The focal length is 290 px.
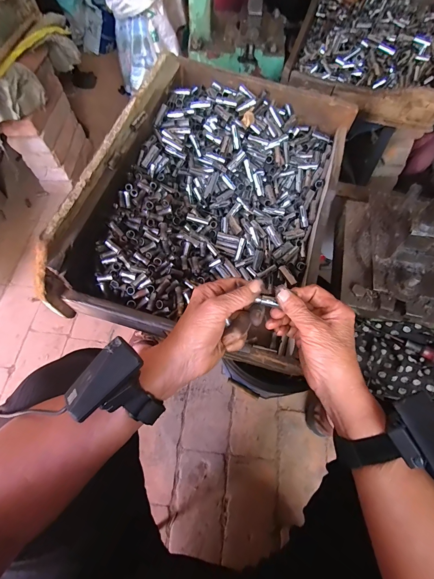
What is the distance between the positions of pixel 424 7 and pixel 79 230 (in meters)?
0.955

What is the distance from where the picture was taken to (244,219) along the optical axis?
20.00 inches

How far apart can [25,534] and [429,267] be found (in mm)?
565

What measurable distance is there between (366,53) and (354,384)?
697mm

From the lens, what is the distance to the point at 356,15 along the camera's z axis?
729 millimetres

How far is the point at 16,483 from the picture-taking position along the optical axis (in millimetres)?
229

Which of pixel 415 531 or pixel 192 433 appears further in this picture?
pixel 192 433

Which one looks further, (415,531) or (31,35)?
(31,35)

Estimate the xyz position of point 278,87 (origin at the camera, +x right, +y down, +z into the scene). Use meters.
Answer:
(0.113, -0.373, 0.539)

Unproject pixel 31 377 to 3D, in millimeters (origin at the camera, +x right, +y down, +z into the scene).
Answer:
(-218, 104, 343)

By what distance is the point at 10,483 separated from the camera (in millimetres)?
227

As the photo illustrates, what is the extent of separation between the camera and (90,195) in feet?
1.303

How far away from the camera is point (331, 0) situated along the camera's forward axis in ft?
2.493

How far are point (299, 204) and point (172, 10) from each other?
98.7 cm

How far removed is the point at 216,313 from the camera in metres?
0.296

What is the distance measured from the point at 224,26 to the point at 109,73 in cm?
101.8

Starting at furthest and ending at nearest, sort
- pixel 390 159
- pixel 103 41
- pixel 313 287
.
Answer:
pixel 103 41 > pixel 390 159 > pixel 313 287

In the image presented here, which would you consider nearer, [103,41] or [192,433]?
[192,433]

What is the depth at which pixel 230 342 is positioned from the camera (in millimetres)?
323

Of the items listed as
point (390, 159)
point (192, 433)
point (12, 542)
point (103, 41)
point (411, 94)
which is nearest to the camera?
point (12, 542)

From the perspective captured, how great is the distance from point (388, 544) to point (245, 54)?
859 mm

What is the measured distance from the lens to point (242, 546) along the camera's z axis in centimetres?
64.2

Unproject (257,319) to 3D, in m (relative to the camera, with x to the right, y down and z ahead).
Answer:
(0.046, 0.034, 0.326)
